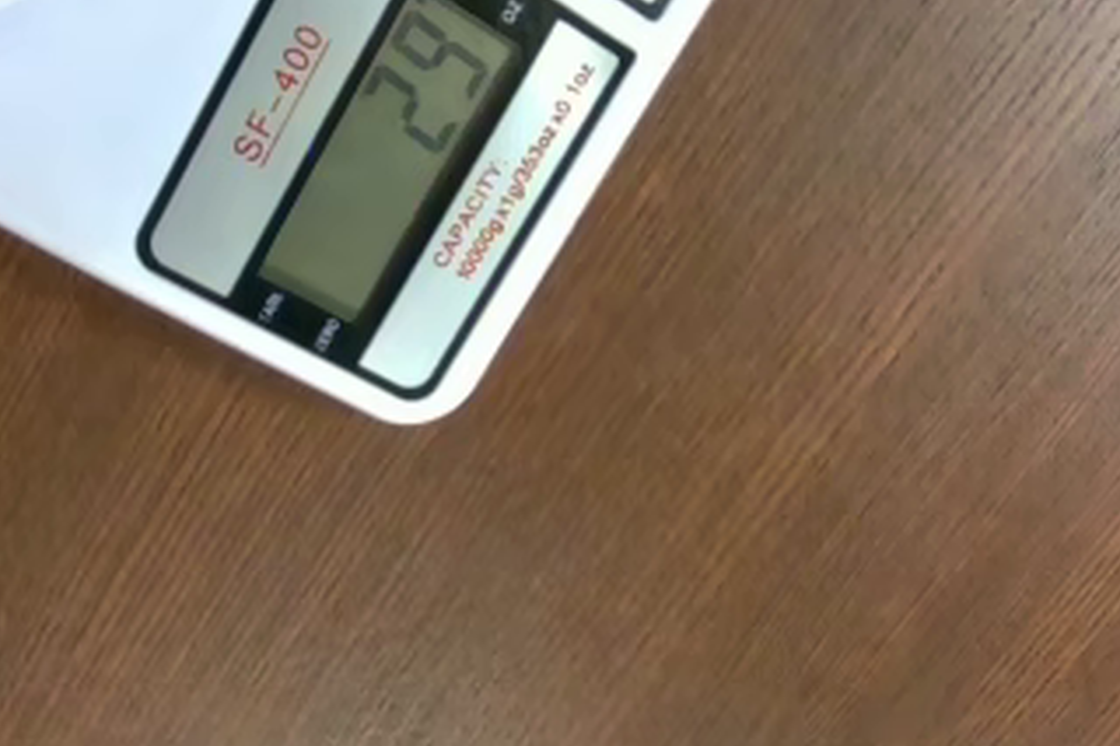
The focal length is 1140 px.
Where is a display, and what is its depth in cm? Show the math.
Location: (439, 68)
Endpoints: (304, 295), (472, 16)
Size in pixels = sqrt((472 - 304)^2 + (295 - 16)^2) = 326 px
Actual size: about 5.1 cm
Distance from the camera = focal length * actual size / size in pixels = 1140 * 5.1 / 326 = 17.8 cm
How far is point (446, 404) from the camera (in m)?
0.198
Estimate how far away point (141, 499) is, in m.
0.216
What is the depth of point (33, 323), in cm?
20.6
